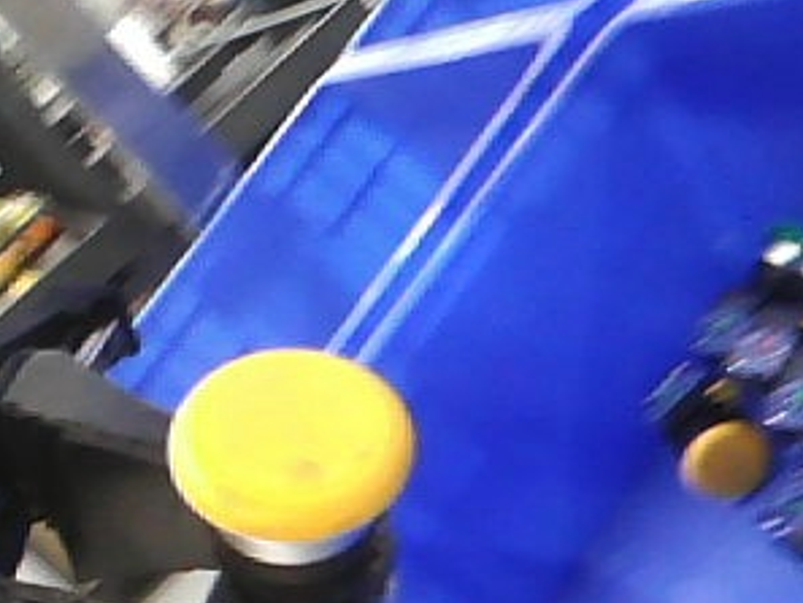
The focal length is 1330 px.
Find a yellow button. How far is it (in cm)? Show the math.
Position in the image: (293, 442)
Edges: (168, 446), (415, 446)
Span in pixels = 415 - 168 = 247 px
True span ≈ 3.9 cm
Depth = focal length * true span / span in pixels = 1330 * 3.9 / 247 = 21.0 cm
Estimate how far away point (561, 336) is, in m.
0.647
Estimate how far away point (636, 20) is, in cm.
62.4
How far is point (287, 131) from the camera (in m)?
1.042
